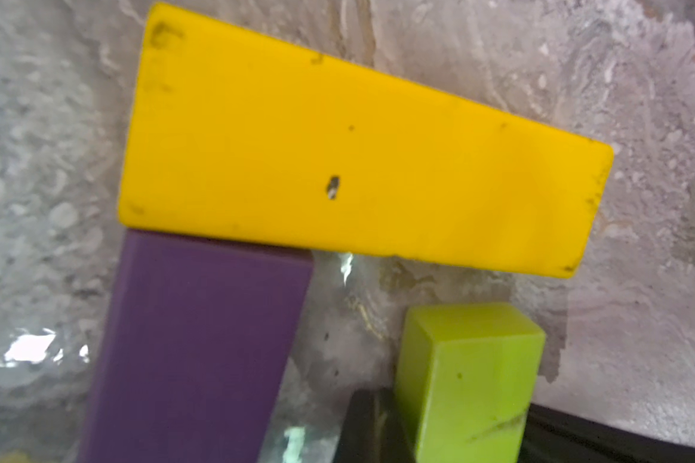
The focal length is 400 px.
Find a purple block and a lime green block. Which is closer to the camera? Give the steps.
Purple block: at (208, 299), depth ≈ 6.3 cm
Lime green block: at (471, 348), depth ≈ 8.5 cm
Depths: 6.3 < 8.5
Answer: purple block
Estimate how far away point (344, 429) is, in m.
0.079
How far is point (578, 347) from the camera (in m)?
0.120
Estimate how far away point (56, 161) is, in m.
0.065
